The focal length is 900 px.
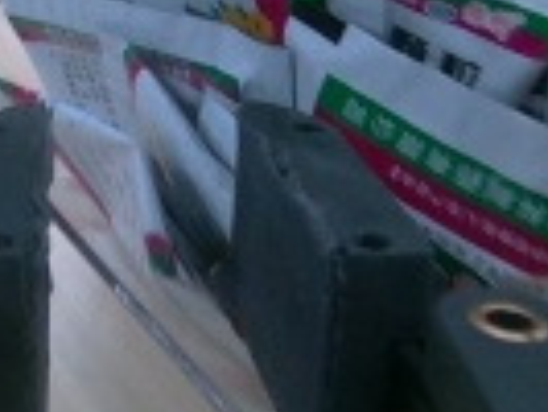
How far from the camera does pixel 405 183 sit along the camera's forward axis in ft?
0.511

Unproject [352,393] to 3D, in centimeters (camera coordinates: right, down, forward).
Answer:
(0.6, 1.6, 8.4)

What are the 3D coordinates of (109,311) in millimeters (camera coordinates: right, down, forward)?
(-45, 28, 241)

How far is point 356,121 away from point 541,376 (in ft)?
0.292

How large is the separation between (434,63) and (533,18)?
0.060ft

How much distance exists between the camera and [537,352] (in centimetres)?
7.3

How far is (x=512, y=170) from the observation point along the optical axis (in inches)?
5.83

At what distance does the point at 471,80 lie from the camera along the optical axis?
150 mm

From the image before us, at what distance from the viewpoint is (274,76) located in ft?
0.529

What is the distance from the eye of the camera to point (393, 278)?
8.1 centimetres

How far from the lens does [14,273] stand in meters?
0.073

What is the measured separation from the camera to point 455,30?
0.478ft

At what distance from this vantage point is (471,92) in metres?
0.145

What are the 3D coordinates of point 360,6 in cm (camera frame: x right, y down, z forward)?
(1.3, -3.2, 14.8)
